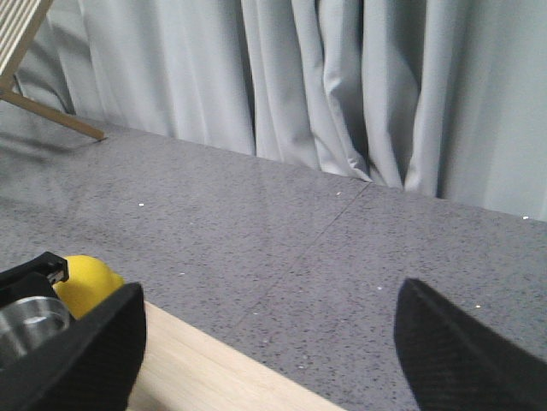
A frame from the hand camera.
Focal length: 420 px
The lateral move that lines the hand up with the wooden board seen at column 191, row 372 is 62 mm to the left.
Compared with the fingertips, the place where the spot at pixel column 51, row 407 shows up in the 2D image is lower.
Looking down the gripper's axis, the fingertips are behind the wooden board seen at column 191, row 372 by 149 mm.
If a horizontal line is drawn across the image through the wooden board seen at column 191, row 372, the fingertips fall above it.
